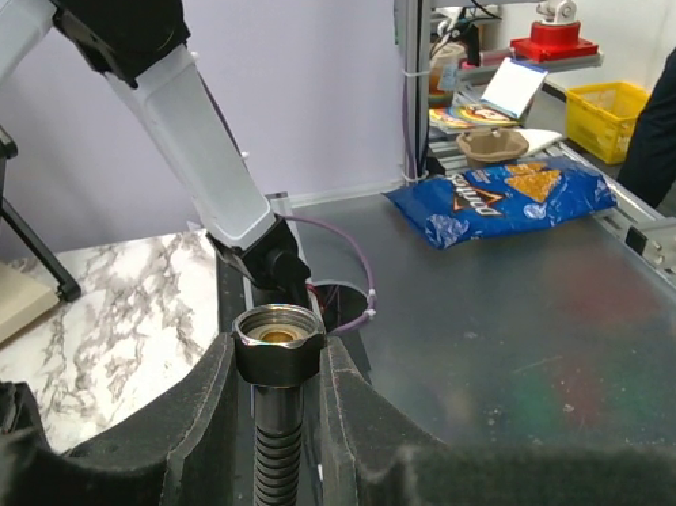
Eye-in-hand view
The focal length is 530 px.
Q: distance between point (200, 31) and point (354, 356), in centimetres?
I'd say 49.0cm.
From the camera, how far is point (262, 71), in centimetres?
Maybe 77.6cm.
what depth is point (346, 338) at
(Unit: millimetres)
I'd say 608mm.
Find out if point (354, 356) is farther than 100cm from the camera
No
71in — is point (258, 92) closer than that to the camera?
Yes
